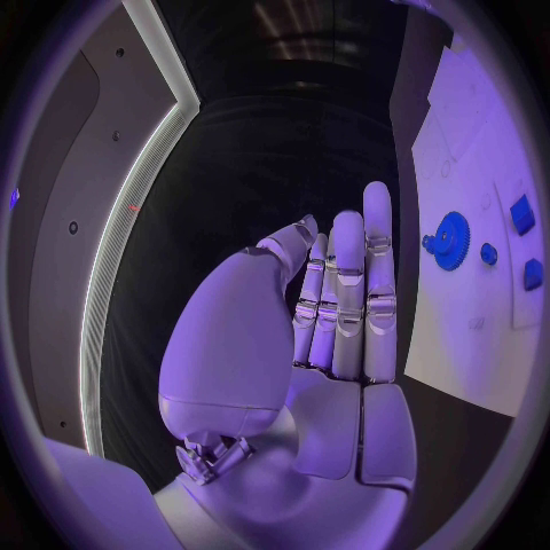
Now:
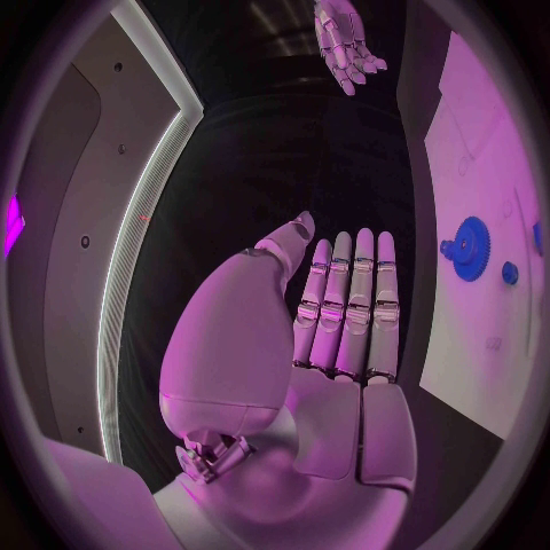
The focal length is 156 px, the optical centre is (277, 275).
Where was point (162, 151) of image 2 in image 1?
[155, 142]
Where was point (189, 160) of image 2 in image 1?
[182, 154]
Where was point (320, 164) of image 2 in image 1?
[312, 166]
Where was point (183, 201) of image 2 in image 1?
[175, 193]
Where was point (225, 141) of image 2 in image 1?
[219, 137]
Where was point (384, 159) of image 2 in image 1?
[374, 166]
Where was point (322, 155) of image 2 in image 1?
[314, 158]
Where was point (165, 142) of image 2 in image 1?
[159, 133]
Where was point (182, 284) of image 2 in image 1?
[170, 277]
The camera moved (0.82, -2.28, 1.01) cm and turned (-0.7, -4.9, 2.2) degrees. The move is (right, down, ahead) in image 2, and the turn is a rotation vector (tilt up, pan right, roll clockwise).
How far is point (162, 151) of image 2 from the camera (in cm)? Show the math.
In image 1: (155, 142)
Lens distortion: too large to triangulate
Depth by eye ≈ 106.2 cm
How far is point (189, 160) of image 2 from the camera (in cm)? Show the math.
In image 1: (182, 154)
Lens distortion: too large to triangulate
Depth by eye ≈ 108.9 cm
